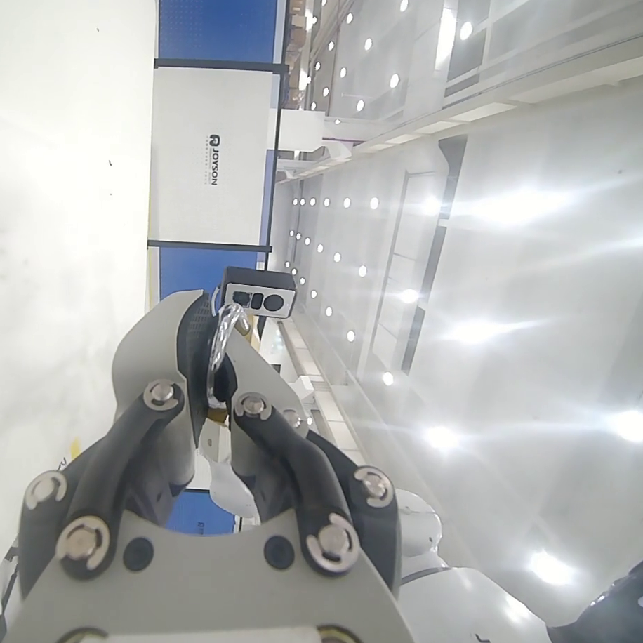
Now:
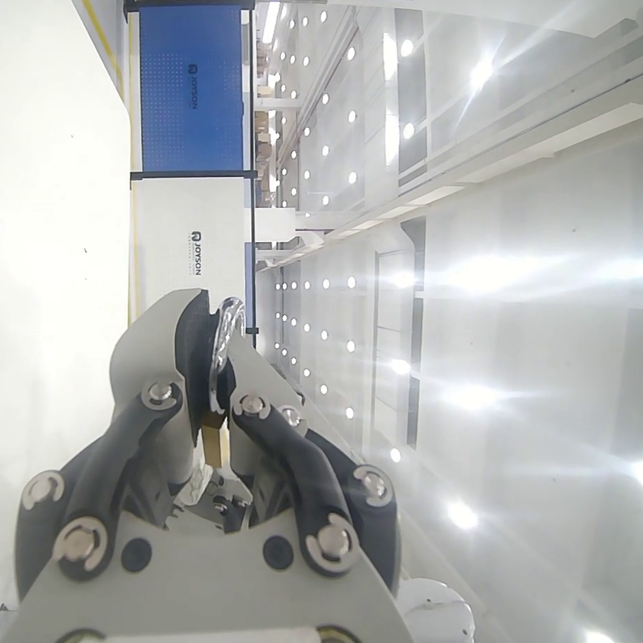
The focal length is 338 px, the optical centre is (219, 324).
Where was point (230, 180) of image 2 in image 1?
[257, 75]
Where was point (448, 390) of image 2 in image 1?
[451, 325]
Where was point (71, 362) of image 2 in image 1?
[99, 280]
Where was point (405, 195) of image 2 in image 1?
[449, 108]
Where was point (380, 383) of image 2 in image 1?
[385, 310]
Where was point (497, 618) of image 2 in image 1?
[456, 526]
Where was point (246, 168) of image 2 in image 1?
[276, 61]
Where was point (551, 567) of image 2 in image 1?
[515, 491]
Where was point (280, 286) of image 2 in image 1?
[298, 201]
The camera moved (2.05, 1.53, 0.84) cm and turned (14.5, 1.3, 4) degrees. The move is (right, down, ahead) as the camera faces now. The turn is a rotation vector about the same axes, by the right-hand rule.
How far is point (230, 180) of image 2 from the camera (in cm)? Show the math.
Same point in image 1: (257, 75)
Lens distortion: too large to triangulate
Estimated depth ≈ 275.9 cm
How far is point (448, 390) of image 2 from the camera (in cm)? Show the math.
Same point in image 1: (451, 325)
Lens distortion: small
With the camera's turn undone = (451, 325) rotated by (-14.5, -1.3, -4) degrees = (448, 395)
Shift in y = 395 - 390 = 5 px, too small to triangulate
Estimated depth ≈ 423.1 cm
